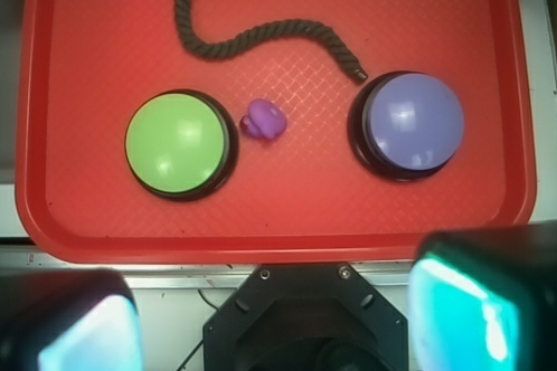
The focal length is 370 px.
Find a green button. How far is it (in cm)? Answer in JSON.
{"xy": [173, 143], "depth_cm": 26.5}
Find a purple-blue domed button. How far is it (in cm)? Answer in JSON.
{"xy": [412, 122], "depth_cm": 26.5}
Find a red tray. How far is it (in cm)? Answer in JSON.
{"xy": [474, 20], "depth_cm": 31.3}
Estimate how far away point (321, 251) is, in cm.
28.3
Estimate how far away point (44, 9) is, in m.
0.30
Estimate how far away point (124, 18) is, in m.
0.30
